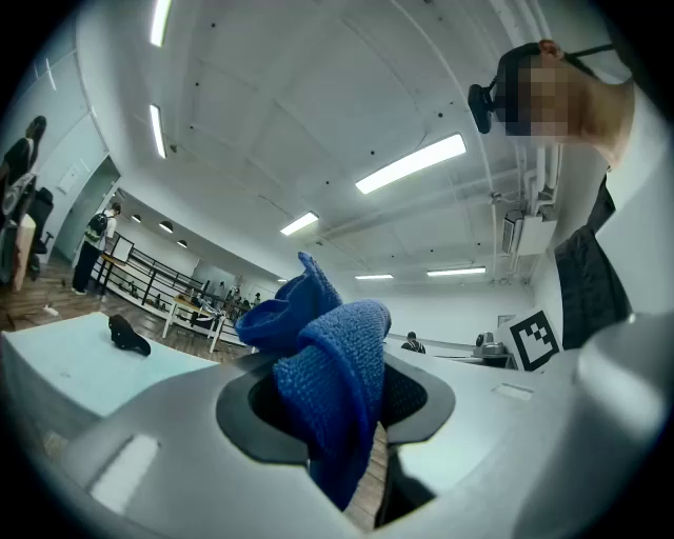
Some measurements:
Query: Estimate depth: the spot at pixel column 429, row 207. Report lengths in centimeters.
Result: 243.5 centimeters or so.
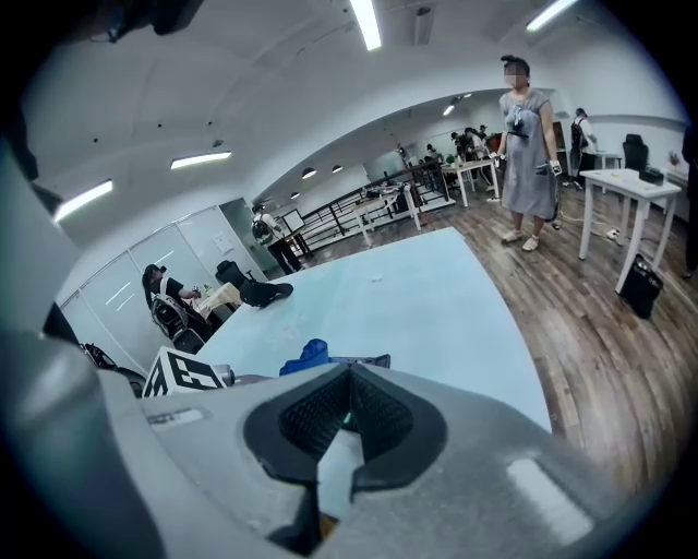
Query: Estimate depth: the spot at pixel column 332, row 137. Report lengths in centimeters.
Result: 268.0 centimeters or so.
